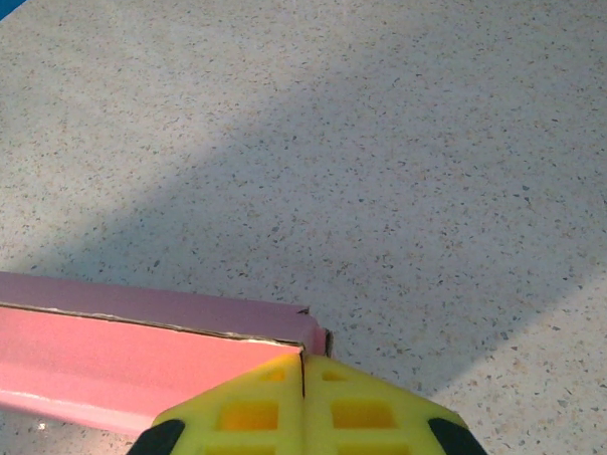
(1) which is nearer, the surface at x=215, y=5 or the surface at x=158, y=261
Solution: The surface at x=158, y=261.
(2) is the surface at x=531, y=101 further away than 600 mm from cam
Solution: No.
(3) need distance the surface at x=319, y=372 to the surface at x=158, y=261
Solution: 217 mm.
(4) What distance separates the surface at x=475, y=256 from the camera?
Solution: 245 mm.
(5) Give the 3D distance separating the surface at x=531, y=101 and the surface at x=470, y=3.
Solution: 139 mm.
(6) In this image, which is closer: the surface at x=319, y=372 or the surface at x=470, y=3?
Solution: The surface at x=319, y=372.
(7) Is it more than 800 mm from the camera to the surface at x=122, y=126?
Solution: No.
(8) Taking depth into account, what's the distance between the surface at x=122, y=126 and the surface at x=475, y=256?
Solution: 308 mm.
